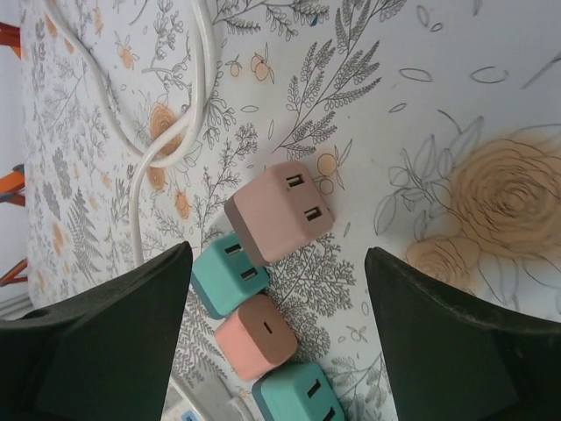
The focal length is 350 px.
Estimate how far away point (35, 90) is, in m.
0.416
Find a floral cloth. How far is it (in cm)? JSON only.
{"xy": [417, 109], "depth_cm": 13.3}
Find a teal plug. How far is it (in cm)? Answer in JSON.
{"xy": [294, 392], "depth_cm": 19.3}
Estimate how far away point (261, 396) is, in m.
0.213
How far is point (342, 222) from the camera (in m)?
0.171
